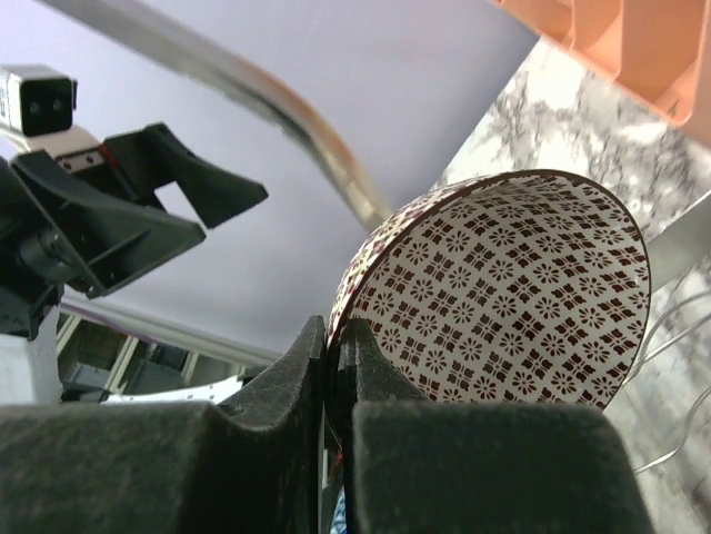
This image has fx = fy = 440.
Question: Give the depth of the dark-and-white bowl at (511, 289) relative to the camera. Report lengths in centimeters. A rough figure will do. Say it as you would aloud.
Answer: Eighteen centimetres.

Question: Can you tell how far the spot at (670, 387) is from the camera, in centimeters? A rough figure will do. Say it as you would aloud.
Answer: Twenty-four centimetres.

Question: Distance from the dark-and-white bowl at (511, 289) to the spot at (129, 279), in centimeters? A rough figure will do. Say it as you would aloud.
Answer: Twenty-five centimetres.

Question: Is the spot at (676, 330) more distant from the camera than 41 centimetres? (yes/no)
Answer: No.

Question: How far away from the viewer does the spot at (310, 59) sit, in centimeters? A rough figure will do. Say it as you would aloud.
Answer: Fifty-five centimetres.

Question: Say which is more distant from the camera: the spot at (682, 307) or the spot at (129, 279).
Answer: The spot at (129, 279).

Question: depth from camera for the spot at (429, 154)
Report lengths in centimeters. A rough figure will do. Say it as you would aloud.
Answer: Sixty-four centimetres.

